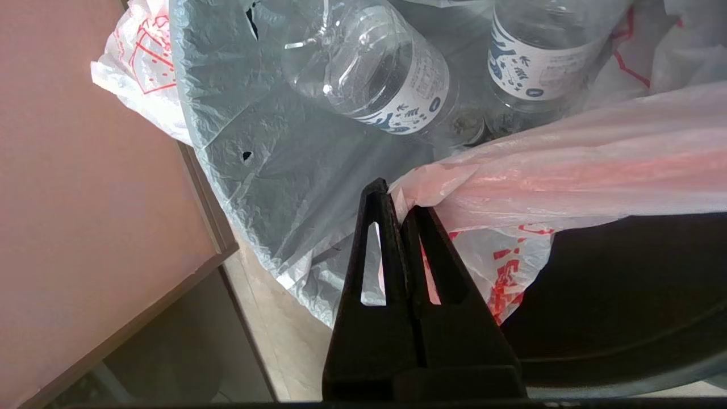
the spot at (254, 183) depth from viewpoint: 200mm
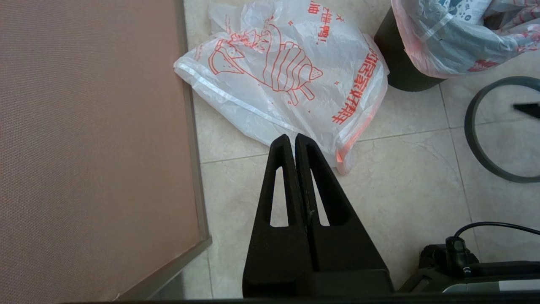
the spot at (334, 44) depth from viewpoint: 558mm
